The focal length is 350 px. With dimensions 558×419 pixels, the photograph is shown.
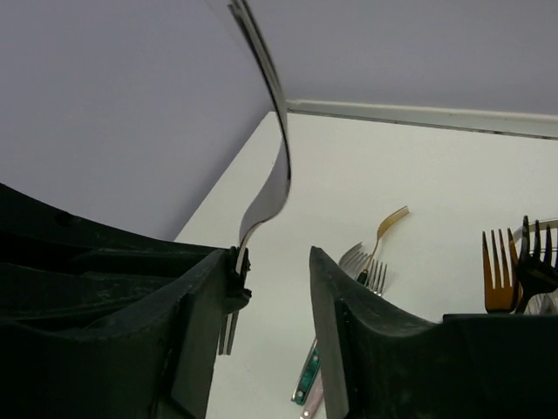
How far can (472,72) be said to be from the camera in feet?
1.554

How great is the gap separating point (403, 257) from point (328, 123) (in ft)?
1.115

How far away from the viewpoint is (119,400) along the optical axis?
55 mm

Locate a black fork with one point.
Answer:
(535, 260)

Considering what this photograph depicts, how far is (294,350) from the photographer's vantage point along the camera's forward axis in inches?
18.11

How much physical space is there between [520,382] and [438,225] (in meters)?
0.454

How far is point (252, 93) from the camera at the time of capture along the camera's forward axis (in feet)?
2.652

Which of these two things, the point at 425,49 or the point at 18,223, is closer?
the point at 18,223

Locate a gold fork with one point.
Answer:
(497,272)

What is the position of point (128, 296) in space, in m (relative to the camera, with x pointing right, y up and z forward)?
(-0.061, -0.034, 0.138)

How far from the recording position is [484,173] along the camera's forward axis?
450 millimetres

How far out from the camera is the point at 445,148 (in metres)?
0.502

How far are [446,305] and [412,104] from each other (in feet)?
1.199

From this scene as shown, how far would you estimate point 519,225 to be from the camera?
39.2 centimetres

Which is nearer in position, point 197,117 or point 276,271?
point 276,271

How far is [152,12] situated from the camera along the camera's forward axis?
2.062 feet

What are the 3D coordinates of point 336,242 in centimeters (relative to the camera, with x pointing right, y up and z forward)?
(8.4, -4.6, 51.9)

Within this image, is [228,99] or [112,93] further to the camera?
[228,99]

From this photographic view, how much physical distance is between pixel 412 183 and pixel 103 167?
55.5 centimetres
